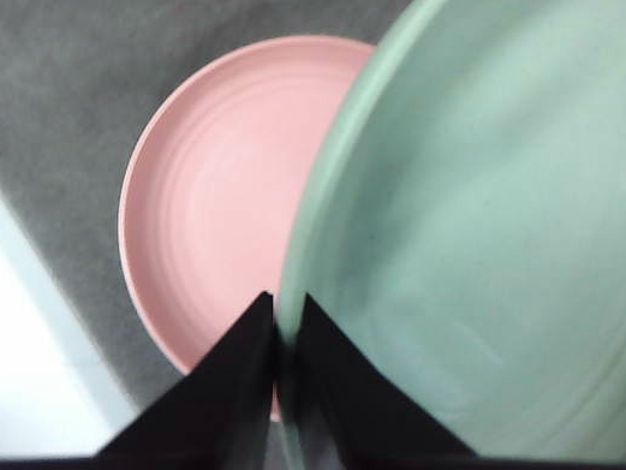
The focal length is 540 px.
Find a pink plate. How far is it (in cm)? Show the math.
Pixel: (221, 160)
Opposite edges: (157, 343), (277, 39)
Size in the image = √((277 − 157)² + (343 − 39)²) = 327 px
Physical size ≈ 17.0 cm
Distance = focal length × physical size ÷ size in the image = 540 × 17.0 ÷ 327 = 28.1 cm
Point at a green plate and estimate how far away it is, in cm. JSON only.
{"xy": [472, 238], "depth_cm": 14.4}
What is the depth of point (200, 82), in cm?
29.0
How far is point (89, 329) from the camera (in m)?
0.299
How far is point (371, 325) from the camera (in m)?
0.133
